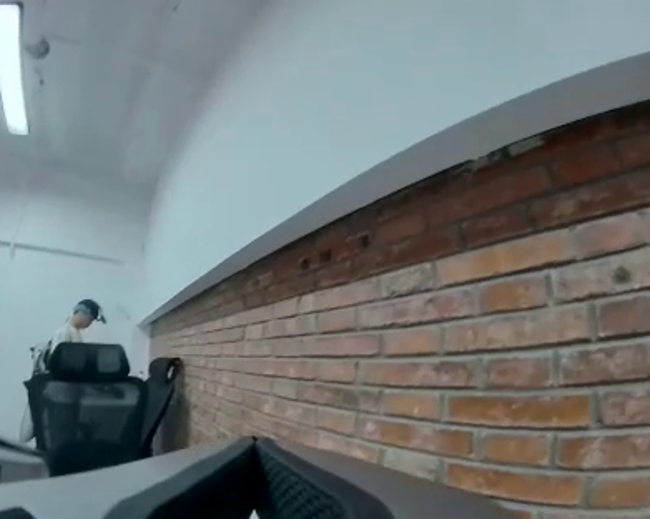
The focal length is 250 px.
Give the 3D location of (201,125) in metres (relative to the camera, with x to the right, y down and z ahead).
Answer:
(-0.748, -0.923, 1.487)

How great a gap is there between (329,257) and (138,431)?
106.4 centimetres

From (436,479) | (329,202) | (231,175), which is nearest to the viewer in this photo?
(436,479)

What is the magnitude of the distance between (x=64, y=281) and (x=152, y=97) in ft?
6.713

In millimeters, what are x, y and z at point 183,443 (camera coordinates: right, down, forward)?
(-788, 1065, 1042)

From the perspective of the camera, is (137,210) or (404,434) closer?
(404,434)

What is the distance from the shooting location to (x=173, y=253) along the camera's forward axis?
1.333 metres

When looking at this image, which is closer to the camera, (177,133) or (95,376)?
(95,376)

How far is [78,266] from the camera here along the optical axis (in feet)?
6.214

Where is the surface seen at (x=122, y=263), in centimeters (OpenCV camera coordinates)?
(-226.6, -5.9, 227.3)

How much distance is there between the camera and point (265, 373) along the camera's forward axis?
0.718 meters

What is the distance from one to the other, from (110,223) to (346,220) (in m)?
3.025

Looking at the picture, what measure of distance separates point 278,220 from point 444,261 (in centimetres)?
37.5

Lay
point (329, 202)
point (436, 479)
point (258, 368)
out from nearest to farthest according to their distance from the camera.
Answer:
1. point (436, 479)
2. point (329, 202)
3. point (258, 368)

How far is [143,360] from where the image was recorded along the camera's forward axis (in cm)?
208.4

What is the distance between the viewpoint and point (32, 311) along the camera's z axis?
137.6 cm

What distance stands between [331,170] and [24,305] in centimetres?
305.4

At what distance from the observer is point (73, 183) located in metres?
2.071

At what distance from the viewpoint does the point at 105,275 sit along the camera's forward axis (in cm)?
209.4

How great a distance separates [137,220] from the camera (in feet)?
8.392

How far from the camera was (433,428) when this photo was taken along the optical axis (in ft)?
1.249

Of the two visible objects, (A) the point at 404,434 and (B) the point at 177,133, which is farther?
(B) the point at 177,133

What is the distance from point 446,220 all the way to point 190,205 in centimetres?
124.2
